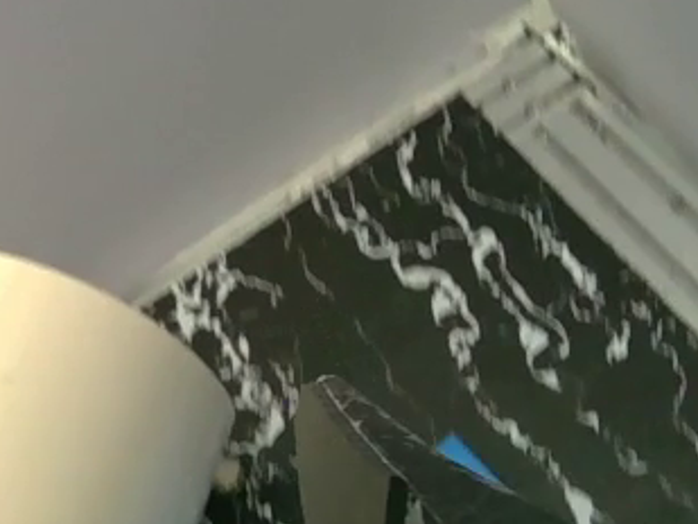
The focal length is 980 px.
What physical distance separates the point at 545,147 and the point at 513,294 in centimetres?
11.7

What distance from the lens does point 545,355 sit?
617 mm

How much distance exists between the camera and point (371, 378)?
25.35 inches

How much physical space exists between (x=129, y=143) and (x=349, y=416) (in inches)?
22.76

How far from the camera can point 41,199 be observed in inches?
26.22

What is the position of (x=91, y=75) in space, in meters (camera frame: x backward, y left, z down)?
(-0.620, 0.167, -0.121)

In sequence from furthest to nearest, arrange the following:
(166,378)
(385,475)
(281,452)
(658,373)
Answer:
1. (281,452)
2. (658,373)
3. (166,378)
4. (385,475)

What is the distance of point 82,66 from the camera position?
2.008 feet

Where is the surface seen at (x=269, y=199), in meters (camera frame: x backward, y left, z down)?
(-0.745, 0.062, -0.047)

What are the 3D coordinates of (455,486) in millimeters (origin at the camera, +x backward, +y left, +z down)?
(-102, -10, 23)

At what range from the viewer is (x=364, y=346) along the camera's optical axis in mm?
657

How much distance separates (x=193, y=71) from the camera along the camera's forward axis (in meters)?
0.66

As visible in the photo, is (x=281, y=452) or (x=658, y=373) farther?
(x=281, y=452)

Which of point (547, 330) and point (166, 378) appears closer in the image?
point (166, 378)

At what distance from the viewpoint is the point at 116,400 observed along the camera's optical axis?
0.47 metres

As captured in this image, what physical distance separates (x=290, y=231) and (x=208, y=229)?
0.07 meters

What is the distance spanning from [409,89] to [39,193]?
0.28m

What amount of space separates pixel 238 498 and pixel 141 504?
162 mm

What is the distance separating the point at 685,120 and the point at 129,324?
37.4 cm

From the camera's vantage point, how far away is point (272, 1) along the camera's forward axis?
0.65m

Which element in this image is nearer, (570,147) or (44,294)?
(44,294)

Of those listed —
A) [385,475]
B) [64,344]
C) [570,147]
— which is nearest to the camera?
[385,475]

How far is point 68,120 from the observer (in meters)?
0.64
